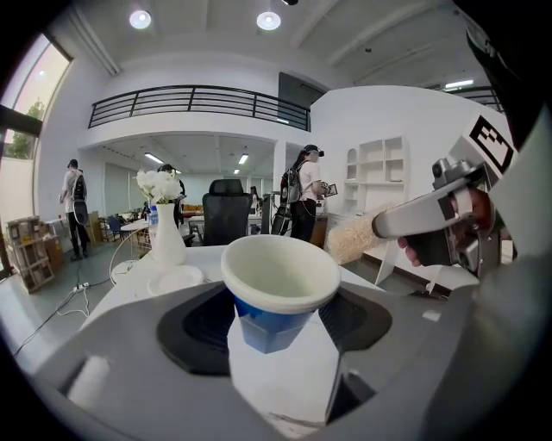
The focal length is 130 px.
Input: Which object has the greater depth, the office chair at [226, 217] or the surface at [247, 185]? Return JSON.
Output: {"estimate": "surface at [247, 185]"}
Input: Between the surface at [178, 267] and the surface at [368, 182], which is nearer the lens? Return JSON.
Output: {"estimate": "surface at [178, 267]"}
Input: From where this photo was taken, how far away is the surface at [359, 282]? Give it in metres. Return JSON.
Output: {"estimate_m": 0.32}
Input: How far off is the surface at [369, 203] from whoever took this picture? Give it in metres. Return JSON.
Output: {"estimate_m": 1.87}
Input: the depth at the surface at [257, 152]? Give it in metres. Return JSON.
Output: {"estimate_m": 4.09}
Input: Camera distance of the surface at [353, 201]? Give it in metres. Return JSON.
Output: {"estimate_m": 2.04}
